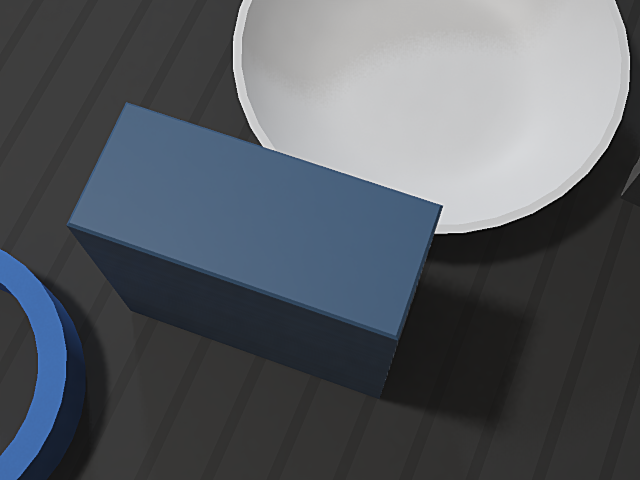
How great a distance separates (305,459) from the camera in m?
0.29

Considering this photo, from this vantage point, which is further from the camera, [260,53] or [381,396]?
[260,53]

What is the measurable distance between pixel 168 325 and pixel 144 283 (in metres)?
0.05

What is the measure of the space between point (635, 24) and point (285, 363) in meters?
0.19

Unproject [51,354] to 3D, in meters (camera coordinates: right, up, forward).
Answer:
(-0.083, -0.036, 0.282)

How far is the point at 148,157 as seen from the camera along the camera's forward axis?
9.41 inches

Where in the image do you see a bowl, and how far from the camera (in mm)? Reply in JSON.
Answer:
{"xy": [438, 95], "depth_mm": 334}

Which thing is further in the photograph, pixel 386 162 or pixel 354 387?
pixel 386 162

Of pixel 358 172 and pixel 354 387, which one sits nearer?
pixel 354 387

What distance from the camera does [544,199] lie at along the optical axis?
294 millimetres

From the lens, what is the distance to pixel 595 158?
29.9 centimetres

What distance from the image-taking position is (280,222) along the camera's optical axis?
0.23 metres

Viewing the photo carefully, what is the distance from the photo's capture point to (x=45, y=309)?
28.7 centimetres

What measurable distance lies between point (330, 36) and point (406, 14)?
31 mm

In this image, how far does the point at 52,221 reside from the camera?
12.70 inches

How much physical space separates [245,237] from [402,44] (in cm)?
14.2

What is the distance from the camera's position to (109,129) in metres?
0.34

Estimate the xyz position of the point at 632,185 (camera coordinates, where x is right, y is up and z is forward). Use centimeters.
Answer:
(10.8, 1.9, 31.3)
